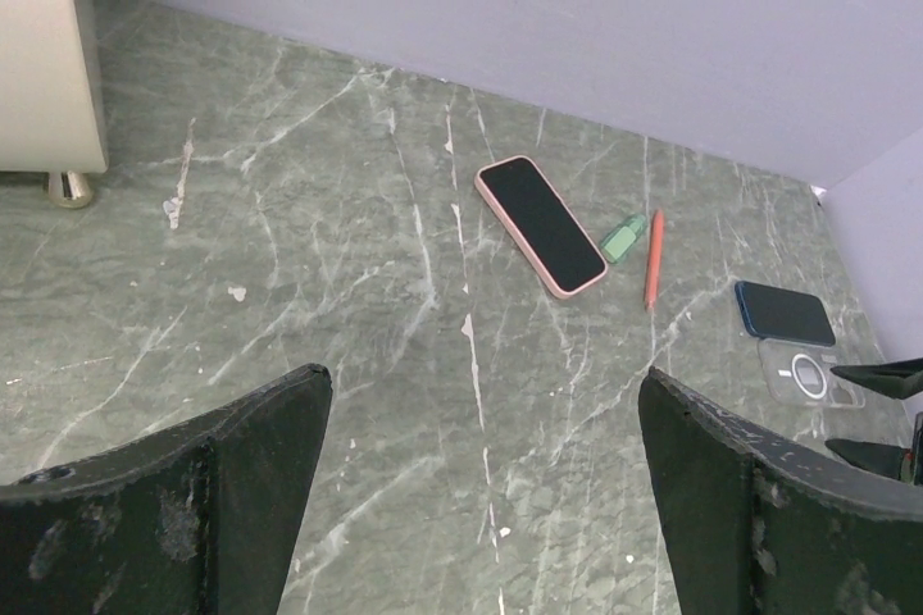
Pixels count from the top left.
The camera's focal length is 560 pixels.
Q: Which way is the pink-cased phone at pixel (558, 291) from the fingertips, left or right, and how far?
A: 0.052 m right.
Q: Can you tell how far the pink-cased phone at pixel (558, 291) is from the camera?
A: ~0.518 m.
